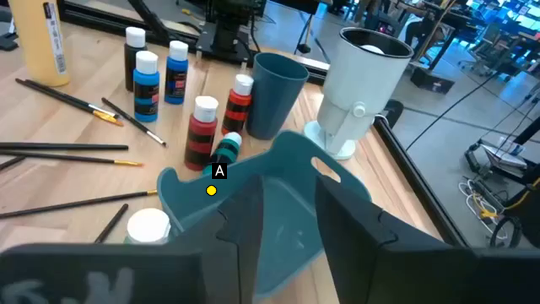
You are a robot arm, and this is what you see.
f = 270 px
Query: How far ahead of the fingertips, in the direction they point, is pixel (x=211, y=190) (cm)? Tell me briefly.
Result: Pixel (x=211, y=190) is 18.1 cm ahead.
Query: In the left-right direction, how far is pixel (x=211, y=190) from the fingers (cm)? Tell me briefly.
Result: 7.5 cm to the left, roughly.
